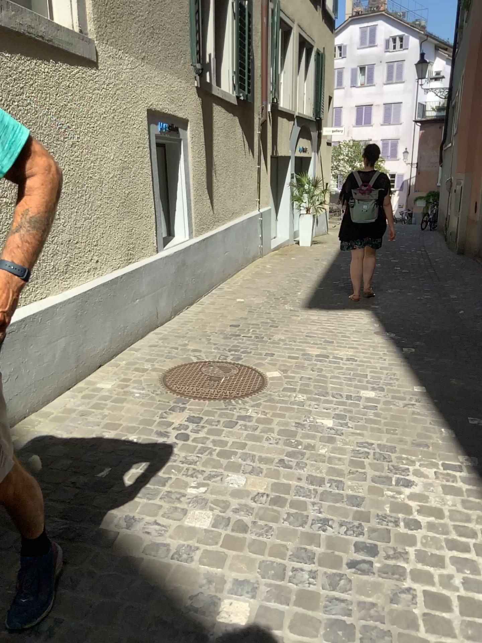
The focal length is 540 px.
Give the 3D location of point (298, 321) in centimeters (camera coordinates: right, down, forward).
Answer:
(52, 2, 494)

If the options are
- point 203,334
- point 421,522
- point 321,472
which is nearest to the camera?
point 421,522

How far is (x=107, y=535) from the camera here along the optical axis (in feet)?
6.58

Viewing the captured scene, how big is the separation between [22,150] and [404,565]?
5.87 ft

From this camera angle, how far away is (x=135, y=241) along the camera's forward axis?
4.31 meters

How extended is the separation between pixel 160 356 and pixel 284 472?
5.65 feet

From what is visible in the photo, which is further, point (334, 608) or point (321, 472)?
point (321, 472)

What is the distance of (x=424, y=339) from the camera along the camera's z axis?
4504mm

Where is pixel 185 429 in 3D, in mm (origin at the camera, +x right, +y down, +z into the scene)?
(-296, 577, 2812)

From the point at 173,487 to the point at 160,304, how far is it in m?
2.68

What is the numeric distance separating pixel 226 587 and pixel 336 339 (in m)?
2.91

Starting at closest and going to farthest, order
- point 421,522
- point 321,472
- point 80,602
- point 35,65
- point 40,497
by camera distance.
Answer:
point 40,497, point 80,602, point 421,522, point 321,472, point 35,65

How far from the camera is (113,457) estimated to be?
8.23ft

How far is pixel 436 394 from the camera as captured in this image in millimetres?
3408

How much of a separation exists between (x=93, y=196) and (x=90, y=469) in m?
1.94

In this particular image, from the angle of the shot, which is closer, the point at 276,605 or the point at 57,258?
the point at 276,605

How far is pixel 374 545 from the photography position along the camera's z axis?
1997 mm

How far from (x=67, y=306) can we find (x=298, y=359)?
169 centimetres

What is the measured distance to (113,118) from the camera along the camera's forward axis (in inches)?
150

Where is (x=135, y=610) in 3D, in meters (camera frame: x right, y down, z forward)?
(-0.33, 0.91, 1.67)

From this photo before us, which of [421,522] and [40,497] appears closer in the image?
[40,497]

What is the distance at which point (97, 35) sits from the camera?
3625 millimetres

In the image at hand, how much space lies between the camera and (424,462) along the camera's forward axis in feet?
8.44
